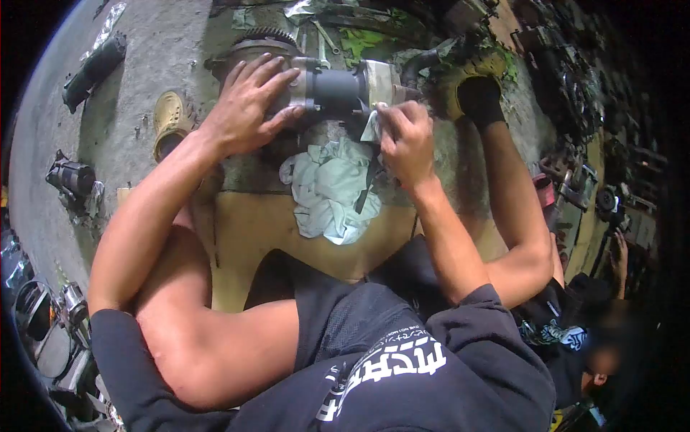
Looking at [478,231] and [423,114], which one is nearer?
[423,114]

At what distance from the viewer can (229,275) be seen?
51.4cm

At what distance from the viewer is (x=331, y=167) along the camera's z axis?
431 mm

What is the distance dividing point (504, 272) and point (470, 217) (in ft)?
0.775

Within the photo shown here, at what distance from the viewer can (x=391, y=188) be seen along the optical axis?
486 mm

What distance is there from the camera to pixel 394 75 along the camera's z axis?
31.4cm

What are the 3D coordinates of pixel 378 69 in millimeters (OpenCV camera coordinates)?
(70, -259, 306)

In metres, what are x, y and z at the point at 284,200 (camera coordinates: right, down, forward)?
(-0.114, -0.047, 0.474)

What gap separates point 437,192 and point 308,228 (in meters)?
0.275

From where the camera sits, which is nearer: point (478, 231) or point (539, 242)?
point (539, 242)

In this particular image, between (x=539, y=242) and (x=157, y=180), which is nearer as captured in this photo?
(x=157, y=180)

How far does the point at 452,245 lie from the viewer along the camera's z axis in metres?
0.297

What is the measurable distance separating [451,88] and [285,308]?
20.64 inches

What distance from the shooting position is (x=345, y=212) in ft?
1.533

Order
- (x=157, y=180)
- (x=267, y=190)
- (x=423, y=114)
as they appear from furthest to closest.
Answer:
(x=267, y=190) > (x=423, y=114) > (x=157, y=180)

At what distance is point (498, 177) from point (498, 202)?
5.3cm

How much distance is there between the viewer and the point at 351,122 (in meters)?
0.387

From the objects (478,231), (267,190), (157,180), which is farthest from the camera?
(478,231)

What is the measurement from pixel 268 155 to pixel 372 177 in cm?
22.8

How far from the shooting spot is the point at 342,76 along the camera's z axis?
33.1cm

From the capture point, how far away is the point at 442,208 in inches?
11.88

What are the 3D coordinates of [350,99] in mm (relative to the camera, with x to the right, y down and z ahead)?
(24, -222, 359)

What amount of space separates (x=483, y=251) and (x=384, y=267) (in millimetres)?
336
